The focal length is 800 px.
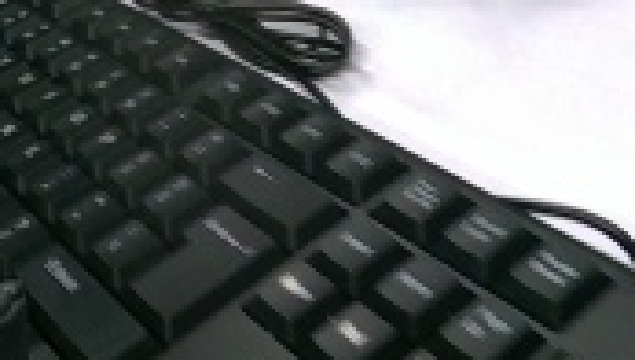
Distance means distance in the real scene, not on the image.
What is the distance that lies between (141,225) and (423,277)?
76 mm

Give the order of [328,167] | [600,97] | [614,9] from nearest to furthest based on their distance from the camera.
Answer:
[328,167]
[600,97]
[614,9]

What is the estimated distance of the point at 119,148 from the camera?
0.23m

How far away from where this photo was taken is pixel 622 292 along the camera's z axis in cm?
17.0

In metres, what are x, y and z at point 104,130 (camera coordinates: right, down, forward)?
(-0.066, -0.015, 0.243)

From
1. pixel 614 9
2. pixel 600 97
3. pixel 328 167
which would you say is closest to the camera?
pixel 328 167

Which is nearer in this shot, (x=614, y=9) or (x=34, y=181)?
(x=34, y=181)

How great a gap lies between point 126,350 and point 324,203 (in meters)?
0.06

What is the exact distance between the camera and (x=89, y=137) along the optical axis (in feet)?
0.80

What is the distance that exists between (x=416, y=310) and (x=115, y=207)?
0.09 meters

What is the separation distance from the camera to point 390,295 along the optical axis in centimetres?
17.5

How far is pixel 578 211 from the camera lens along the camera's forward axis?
0.20m

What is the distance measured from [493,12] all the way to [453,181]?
124mm

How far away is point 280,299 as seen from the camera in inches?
7.06

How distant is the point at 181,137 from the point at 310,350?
8.9 cm

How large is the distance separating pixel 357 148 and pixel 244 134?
38 millimetres

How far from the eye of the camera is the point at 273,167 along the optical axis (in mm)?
216

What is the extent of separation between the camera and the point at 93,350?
0.18 meters

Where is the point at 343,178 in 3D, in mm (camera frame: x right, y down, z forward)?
(6, 0, 208)

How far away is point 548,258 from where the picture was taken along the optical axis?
178 millimetres

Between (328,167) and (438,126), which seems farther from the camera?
(438,126)

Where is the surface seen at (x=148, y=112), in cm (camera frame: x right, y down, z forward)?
(-5.3, -2.1, 24.7)

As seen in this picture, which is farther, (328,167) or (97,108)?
(97,108)
